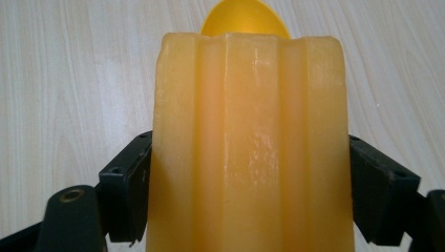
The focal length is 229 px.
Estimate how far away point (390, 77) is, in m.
0.233
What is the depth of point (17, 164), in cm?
20.5
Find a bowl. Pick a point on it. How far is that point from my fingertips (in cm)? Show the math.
Where the fingertips would meet: pixel (239, 138), depth ≈ 11.2 cm
Bowl: pixel (243, 17), depth ≈ 18.2 cm
Ahead = object depth - fingertip depth = 18.2 - 11.2 = 7.0 cm
Right of the fingertips ≈ 0.9 cm
Down from the fingertips ≈ -9.3 cm
Straight-line distance = sqrt(ahead^2 + right^2 + down^2) = sqrt(7.0^2 + 0.9^2 + (-9.3)^2) = 11.7 cm
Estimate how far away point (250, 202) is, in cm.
7.2
